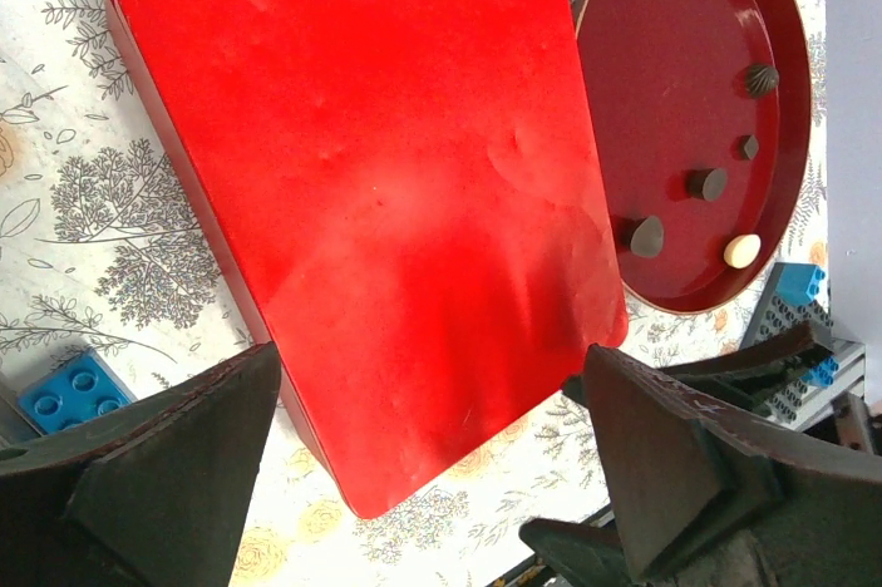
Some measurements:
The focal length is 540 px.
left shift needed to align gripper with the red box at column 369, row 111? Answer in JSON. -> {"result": true}
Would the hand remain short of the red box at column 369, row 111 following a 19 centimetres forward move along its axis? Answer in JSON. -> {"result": false}
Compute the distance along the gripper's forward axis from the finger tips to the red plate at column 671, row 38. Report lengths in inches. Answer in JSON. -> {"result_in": 13.3}
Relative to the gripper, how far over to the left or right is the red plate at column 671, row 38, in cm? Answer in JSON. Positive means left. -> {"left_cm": -18.2}
